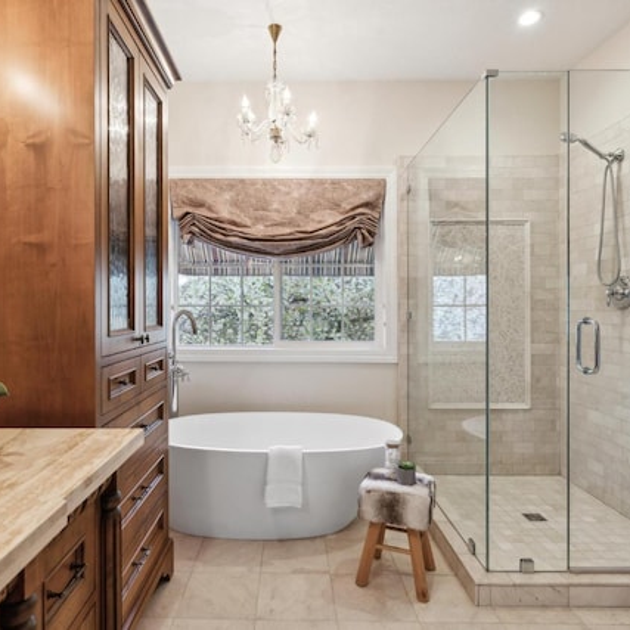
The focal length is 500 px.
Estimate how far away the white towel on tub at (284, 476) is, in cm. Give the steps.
Edge pixels: (284, 445), (284, 508)
True size: about 30.0 cm
Size in the image = 508 - 445 = 63 px
Depth = focal length * true size / size in the image = 500 * 30.0 / 63 = 238.1 cm
